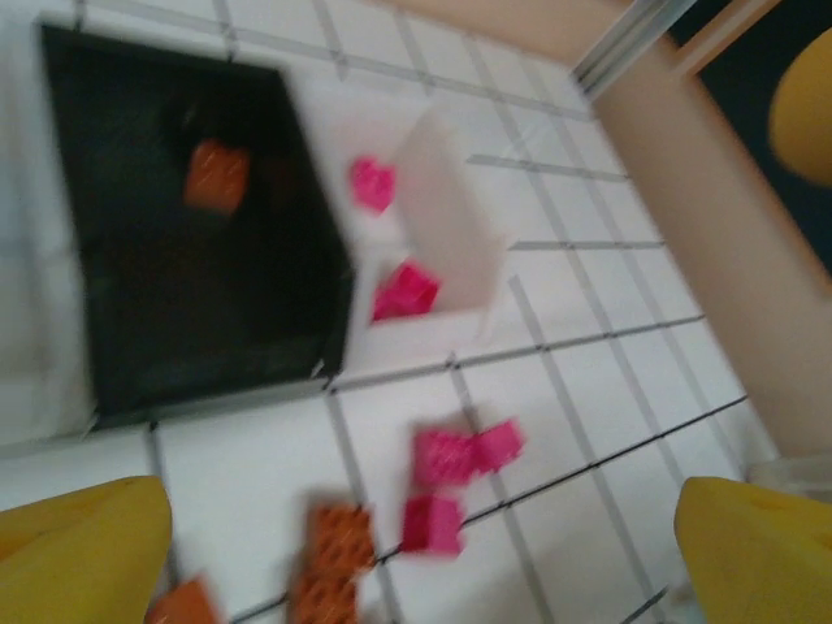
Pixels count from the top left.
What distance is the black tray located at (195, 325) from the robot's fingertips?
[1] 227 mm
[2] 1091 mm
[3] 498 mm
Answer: 1
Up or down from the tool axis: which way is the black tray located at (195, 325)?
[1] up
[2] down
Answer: 2
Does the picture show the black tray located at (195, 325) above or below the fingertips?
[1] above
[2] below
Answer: 1
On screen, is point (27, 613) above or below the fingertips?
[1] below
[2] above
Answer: 1
